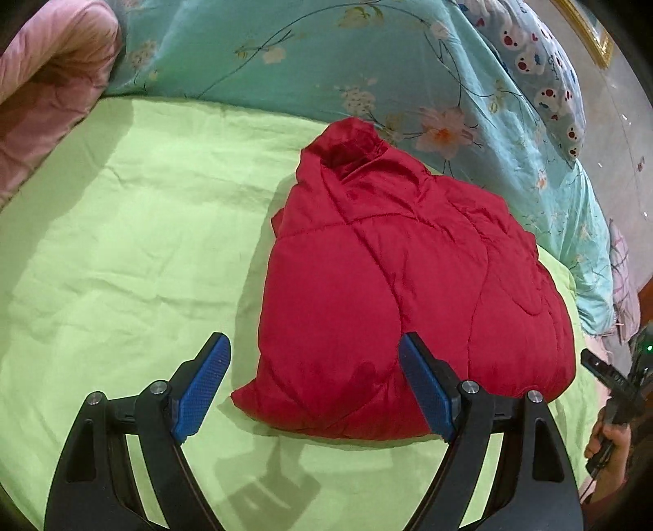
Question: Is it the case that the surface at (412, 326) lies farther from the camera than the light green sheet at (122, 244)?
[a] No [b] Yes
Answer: a

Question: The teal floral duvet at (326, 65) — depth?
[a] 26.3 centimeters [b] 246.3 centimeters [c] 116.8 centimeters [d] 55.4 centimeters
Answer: a

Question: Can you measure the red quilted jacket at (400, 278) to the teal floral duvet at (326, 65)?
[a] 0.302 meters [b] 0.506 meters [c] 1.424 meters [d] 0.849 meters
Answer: a

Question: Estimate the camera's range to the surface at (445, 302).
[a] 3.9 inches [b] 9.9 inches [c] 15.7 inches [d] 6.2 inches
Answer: d

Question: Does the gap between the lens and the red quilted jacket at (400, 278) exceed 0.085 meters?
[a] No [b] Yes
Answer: b

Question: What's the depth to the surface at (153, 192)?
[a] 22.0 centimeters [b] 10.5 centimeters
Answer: a

